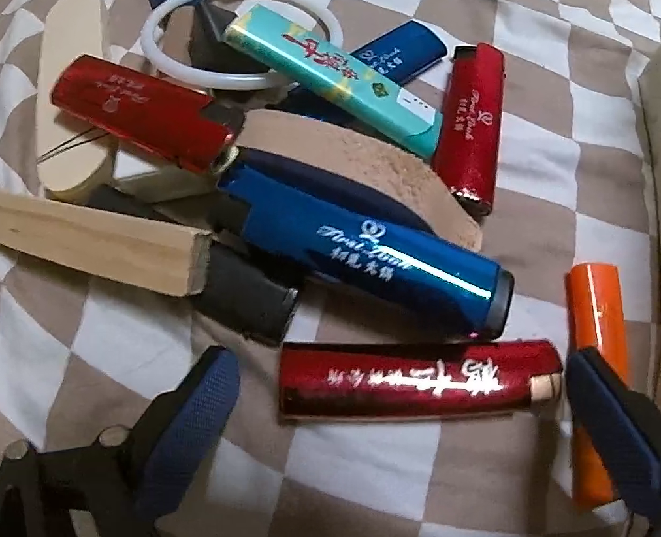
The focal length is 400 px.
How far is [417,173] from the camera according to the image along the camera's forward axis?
106mm

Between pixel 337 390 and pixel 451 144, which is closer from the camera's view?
pixel 337 390

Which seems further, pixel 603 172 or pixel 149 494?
pixel 603 172

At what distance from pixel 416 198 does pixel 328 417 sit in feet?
0.208

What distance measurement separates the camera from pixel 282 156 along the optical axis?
0.106 m

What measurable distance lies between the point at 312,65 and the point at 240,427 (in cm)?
11.0

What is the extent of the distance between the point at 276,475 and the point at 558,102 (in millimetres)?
176

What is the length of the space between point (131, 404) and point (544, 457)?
0.412ft

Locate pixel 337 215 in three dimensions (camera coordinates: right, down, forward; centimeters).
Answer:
(0.2, -1.4, 10.3)

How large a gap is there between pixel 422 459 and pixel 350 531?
0.030 m

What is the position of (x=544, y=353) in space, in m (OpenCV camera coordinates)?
(0.061, 0.026, 0.104)

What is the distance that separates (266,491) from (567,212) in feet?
0.445

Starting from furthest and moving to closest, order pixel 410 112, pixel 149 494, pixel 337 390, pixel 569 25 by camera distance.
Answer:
pixel 569 25 > pixel 410 112 > pixel 337 390 > pixel 149 494

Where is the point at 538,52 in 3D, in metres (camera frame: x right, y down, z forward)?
(0.094, -0.101, 0.150)

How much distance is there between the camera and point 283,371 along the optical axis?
0.103 metres

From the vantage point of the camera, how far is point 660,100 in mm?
128

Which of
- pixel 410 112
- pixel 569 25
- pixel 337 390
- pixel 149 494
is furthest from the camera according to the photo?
pixel 569 25

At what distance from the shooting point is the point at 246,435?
0.105 m

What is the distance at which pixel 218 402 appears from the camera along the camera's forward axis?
0.099 m

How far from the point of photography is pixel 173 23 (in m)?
0.134

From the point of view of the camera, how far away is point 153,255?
99 millimetres

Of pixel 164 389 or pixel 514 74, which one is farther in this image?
pixel 514 74

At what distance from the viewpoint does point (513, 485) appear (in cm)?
9.9
